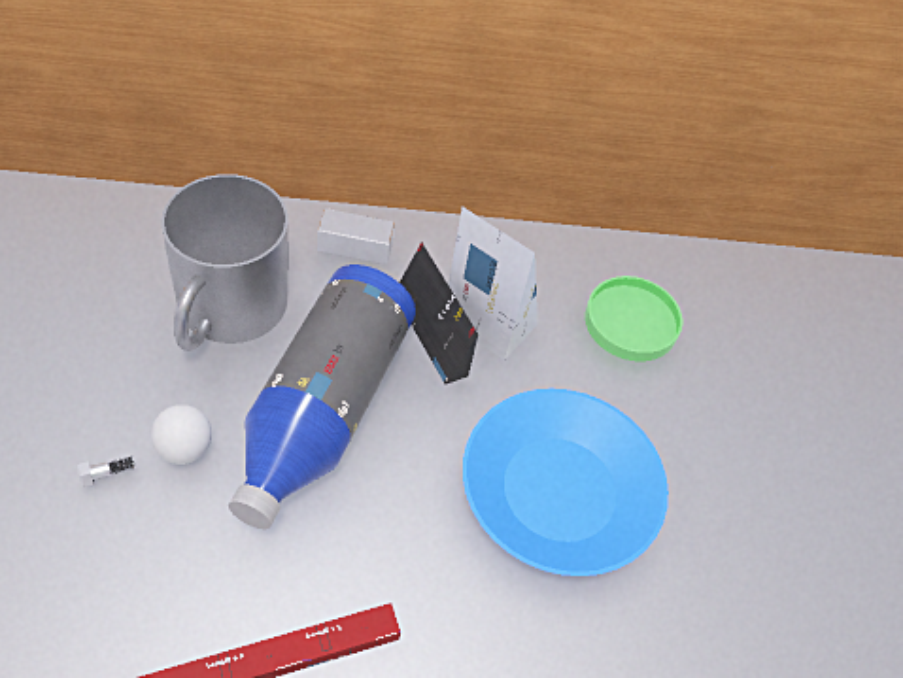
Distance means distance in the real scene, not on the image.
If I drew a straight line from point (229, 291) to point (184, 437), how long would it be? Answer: roughly 11 centimetres
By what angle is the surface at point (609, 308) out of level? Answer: roughly 0°
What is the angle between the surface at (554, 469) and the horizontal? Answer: roughly 0°
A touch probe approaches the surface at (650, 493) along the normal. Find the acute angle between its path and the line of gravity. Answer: roughly 34°
